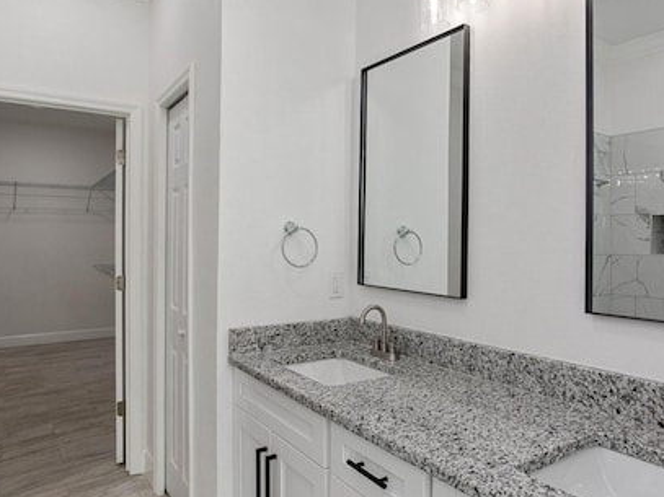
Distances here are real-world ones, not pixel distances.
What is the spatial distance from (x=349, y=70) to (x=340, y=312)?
110 cm

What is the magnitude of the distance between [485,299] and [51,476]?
2.73 m

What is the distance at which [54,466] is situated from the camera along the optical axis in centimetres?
321

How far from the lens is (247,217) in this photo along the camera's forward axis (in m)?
2.10

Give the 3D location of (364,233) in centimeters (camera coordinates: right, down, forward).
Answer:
(15, -6, 228)

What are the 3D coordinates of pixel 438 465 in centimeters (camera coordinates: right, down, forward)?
(22, 45, 105)

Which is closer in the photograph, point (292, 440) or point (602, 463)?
point (602, 463)

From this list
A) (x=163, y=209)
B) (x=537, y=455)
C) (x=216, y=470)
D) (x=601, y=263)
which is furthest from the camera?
(x=163, y=209)

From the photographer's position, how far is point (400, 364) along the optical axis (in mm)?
1924

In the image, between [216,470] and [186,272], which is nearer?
[216,470]

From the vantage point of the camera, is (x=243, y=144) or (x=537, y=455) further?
(x=243, y=144)

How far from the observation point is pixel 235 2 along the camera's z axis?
6.79 feet

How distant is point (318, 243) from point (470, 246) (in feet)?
2.44

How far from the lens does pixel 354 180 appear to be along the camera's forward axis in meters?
2.34

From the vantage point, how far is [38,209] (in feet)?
21.5

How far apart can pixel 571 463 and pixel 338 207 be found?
1.49 m

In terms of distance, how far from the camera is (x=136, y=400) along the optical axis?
3.14m

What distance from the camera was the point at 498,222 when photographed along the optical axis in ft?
5.49

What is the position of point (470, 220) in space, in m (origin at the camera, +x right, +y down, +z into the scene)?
(0.49, -0.10, 1.79)

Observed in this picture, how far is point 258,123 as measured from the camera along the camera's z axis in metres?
2.12

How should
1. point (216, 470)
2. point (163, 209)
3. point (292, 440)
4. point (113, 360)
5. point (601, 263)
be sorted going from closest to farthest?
1. point (601, 263)
2. point (292, 440)
3. point (216, 470)
4. point (163, 209)
5. point (113, 360)

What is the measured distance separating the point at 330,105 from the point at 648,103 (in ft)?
4.47

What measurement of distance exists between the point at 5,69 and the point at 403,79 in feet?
6.96
